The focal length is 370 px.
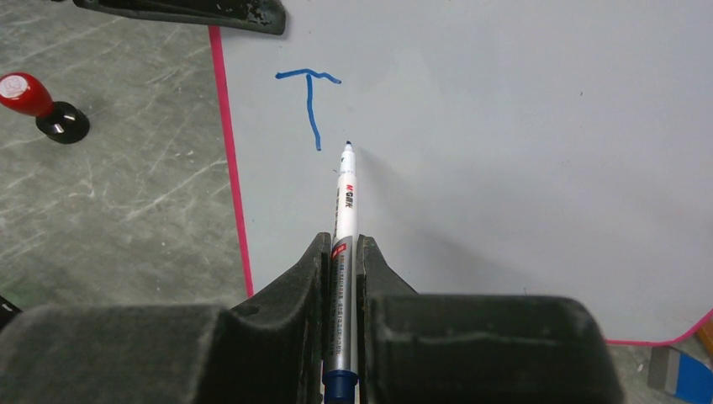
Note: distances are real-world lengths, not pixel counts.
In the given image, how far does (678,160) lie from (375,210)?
0.675 ft

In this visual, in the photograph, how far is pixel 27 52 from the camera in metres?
0.42

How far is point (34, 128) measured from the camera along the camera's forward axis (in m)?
0.39

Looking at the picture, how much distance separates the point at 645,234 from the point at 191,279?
400 mm

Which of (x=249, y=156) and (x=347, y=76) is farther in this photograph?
(x=249, y=156)

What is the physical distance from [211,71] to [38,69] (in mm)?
191

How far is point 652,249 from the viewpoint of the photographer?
0.29 metres

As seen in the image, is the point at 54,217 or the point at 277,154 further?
the point at 54,217

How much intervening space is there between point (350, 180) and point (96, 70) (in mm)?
416

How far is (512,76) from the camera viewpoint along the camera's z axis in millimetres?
209

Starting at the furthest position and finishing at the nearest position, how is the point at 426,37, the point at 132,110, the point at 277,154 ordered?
the point at 132,110
the point at 277,154
the point at 426,37

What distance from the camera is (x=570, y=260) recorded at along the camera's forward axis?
0.29 meters

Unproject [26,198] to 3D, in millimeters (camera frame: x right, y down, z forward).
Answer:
(-343, -2, 367)

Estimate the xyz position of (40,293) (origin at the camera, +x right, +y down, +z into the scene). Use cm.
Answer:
(-30.6, 8.8, 34.2)

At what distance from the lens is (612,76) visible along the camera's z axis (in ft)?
0.69

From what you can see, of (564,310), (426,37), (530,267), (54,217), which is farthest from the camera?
(54,217)

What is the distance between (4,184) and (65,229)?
3.21 inches

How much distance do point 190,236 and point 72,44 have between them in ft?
0.92

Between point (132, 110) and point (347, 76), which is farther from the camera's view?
point (132, 110)

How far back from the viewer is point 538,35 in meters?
0.20

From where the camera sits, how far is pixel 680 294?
1.048 ft

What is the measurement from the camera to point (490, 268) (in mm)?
298

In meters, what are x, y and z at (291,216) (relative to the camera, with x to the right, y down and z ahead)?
(-0.054, 0.012, 0.273)
